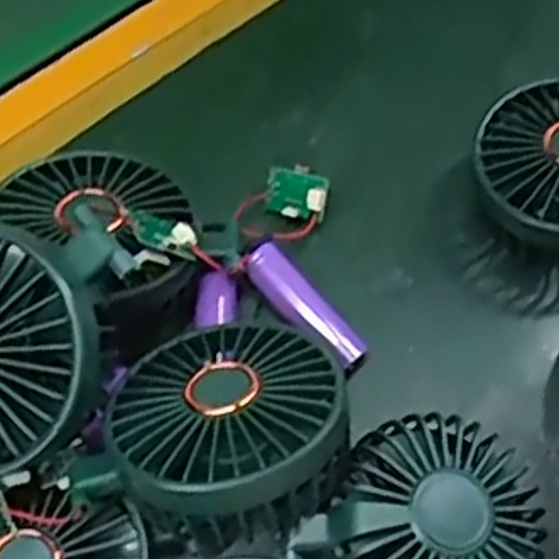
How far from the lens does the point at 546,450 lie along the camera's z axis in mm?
406

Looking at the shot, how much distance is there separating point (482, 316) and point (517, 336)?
19 millimetres

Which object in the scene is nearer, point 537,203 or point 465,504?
point 465,504

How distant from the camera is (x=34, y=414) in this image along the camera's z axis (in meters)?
0.326

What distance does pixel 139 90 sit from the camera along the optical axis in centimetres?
49.5

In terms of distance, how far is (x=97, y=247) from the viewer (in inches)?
13.32

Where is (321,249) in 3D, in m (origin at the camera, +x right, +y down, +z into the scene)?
(0.020, -0.014, 0.446)

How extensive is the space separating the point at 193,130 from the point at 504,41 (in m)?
0.181

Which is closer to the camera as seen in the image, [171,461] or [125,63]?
[171,461]

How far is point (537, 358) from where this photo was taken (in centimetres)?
42.6

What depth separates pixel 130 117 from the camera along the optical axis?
51.7cm

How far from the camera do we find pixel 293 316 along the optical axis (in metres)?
0.417

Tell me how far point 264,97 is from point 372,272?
104mm

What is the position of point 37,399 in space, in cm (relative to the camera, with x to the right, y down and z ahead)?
(-8.1, 4.0, 32.6)

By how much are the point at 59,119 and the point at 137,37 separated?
56mm

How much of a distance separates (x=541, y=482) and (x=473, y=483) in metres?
0.062

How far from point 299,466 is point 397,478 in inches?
1.93

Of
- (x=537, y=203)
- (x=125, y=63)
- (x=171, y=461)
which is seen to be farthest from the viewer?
(x=125, y=63)

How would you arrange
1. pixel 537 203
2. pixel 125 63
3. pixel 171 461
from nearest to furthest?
pixel 171 461 < pixel 537 203 < pixel 125 63

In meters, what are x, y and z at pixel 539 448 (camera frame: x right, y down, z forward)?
(0.115, 0.075, 0.408)

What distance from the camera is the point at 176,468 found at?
1.062 ft

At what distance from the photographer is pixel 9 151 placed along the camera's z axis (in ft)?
1.577
